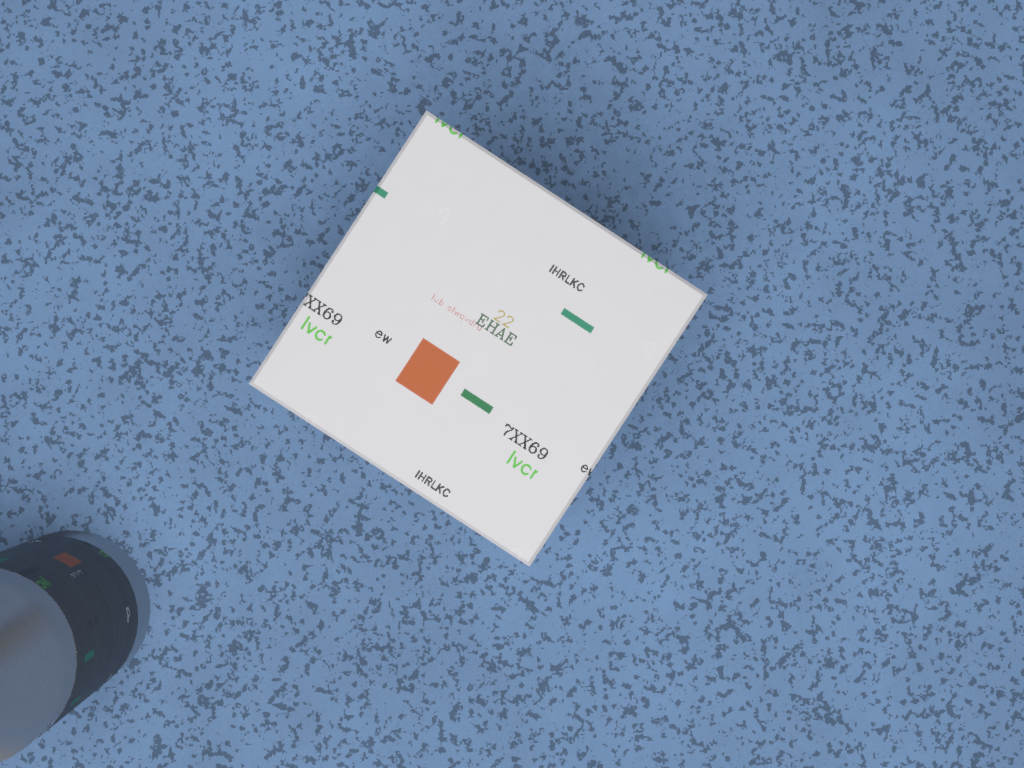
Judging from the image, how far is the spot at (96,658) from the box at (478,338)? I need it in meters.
0.146 meters.
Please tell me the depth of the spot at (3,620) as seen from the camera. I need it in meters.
0.346 meters.
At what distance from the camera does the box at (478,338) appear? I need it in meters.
0.322 meters.
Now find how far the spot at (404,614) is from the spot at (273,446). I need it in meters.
0.064 meters.
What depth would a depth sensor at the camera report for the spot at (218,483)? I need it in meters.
0.444 meters.
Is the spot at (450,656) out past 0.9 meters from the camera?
No.
